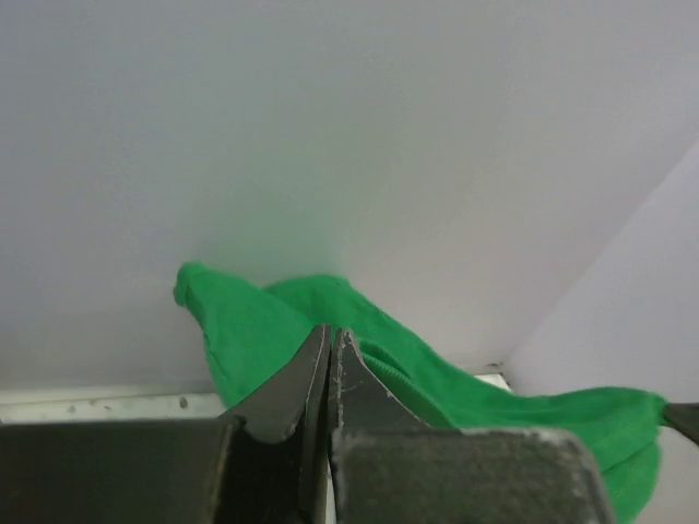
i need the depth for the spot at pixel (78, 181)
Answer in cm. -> 42.7 cm
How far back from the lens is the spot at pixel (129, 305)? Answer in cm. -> 55.0 cm
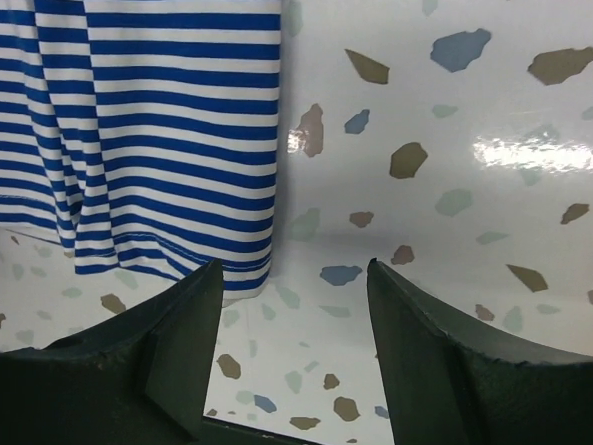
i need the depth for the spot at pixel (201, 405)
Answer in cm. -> 11.7 cm
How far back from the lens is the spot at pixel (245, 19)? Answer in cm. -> 13.7 cm
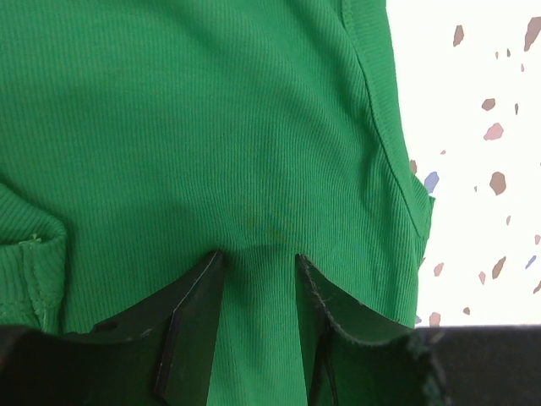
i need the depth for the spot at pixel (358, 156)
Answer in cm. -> 16.8 cm
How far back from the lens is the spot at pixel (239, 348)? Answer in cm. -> 16.0 cm
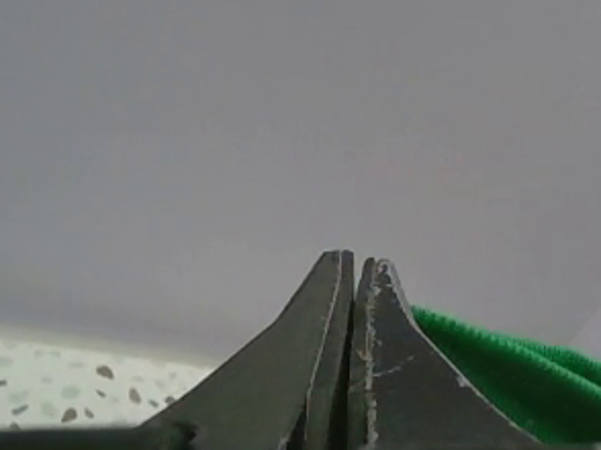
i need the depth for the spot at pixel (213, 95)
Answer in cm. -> 74.6 cm
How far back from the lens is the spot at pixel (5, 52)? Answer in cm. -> 67.9 cm
